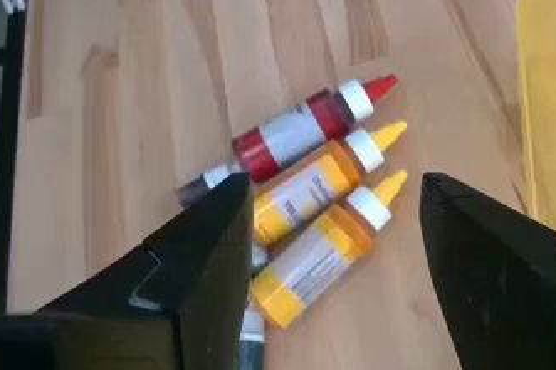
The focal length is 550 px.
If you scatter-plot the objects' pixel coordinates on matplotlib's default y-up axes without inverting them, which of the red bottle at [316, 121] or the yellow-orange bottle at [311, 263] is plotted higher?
the yellow-orange bottle
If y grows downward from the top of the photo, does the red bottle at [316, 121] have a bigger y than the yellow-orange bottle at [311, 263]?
no
